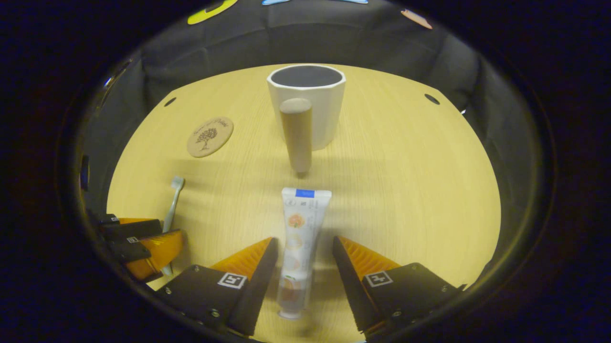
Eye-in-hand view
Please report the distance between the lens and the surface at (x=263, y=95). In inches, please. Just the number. 10.2
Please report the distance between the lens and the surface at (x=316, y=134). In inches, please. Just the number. 6.6
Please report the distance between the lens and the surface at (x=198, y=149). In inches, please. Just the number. 7.8
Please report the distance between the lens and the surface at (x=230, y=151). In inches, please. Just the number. 7.8
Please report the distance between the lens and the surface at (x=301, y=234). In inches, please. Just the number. 5.2
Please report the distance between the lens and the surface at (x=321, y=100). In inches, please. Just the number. 4.9
